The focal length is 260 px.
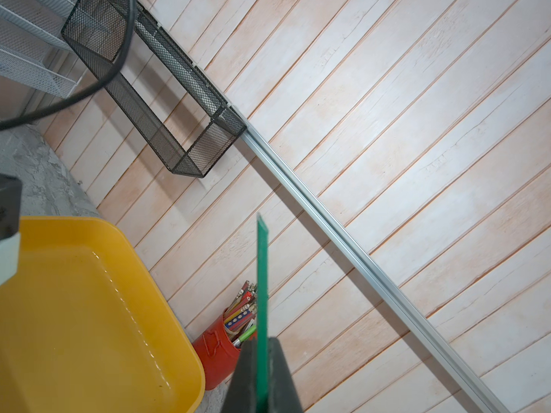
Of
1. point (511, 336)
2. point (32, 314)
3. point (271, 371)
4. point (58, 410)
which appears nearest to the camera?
point (271, 371)

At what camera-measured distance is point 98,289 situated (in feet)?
1.479

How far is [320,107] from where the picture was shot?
50.4cm

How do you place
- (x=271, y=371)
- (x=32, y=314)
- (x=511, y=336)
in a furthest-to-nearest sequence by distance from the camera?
(x=511, y=336)
(x=32, y=314)
(x=271, y=371)

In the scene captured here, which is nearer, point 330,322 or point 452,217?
point 452,217

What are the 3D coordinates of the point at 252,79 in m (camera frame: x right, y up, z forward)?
(-0.050, 0.247, 0.532)

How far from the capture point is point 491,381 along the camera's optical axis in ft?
1.447

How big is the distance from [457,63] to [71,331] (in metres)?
0.746

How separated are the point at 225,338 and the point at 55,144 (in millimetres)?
645

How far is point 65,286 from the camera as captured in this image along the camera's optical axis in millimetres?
409

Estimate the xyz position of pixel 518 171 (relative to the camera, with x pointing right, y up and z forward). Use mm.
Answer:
(392, 52, 435)

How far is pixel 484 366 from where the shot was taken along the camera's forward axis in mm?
444

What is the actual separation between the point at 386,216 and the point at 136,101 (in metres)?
0.536

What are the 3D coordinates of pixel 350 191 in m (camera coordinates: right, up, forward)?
(0.140, 0.027, 0.494)

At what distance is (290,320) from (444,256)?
0.999ft

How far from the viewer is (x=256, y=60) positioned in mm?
530

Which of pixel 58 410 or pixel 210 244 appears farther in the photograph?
pixel 210 244

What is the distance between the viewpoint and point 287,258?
528 millimetres

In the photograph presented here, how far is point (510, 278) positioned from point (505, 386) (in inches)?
6.45

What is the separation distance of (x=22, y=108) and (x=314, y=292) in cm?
78.6

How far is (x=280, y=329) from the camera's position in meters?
0.527

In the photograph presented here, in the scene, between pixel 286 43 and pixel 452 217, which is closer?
pixel 452 217

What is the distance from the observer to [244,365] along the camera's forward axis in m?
0.071
